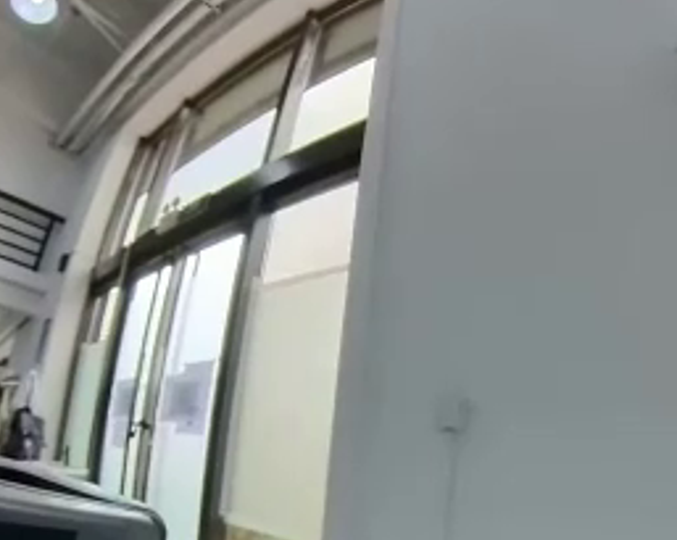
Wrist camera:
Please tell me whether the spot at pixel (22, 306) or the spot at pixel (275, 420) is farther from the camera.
the spot at pixel (22, 306)

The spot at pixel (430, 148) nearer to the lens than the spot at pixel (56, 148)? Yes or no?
yes

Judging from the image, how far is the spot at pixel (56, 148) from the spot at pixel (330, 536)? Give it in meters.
6.68 metres

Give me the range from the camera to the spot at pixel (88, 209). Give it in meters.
4.59 metres

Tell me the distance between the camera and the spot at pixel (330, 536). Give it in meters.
0.94 metres

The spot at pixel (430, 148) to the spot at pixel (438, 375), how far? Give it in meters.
0.81 metres

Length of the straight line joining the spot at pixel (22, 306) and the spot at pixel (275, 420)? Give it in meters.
4.97 metres

